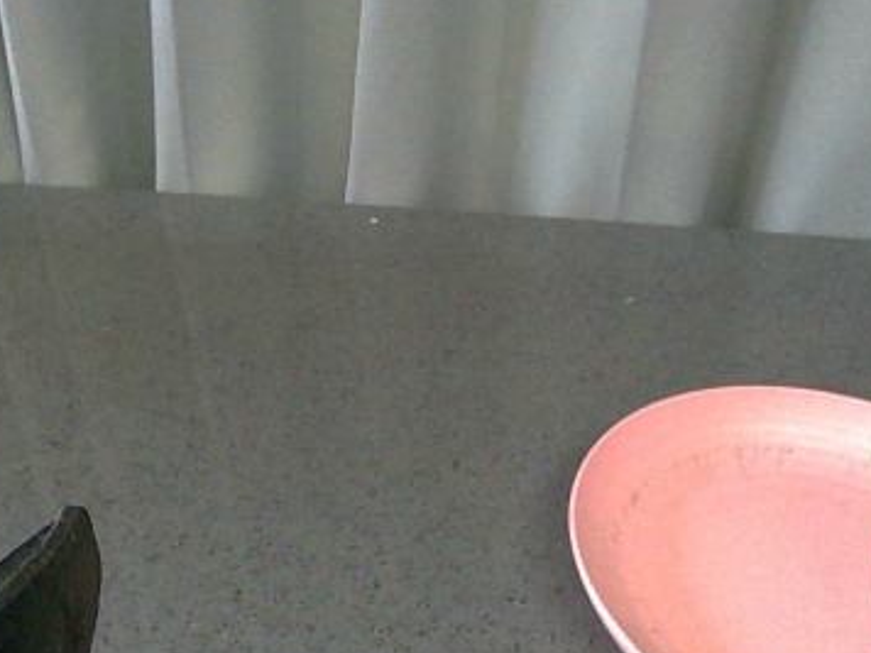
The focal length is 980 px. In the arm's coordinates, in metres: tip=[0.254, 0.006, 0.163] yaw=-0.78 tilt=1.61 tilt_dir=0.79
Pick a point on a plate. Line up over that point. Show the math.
Plate: pixel (759, 563)
Where the gripper would land: below the picture
Gap right in the picture ≈ 0.158 m
Gap up in the picture ≈ 0.250 m
Picture right, in the arm's axes = (cos(yaw), sin(yaw)) = (cos(-0.78), sin(-0.78)) = (0.711, -0.703)
Picture up, in the arm's axes = (-sin(yaw), cos(yaw)) = (0.703, 0.711)
Move = gap right · picture right + gap up · picture up = 0.158 · (0.711, -0.703) + 0.250 · (0.703, 0.711) = (0.288, 0.067) m
Target = tip + move = (0.254, 0.006) + (0.288, 0.067) = (0.542, 0.073) m
Distance to move = √(0.288² + 0.067²) = 0.296 m
Already lined up (within 0.02 m)? 0.296 ≥ 0.02, so no
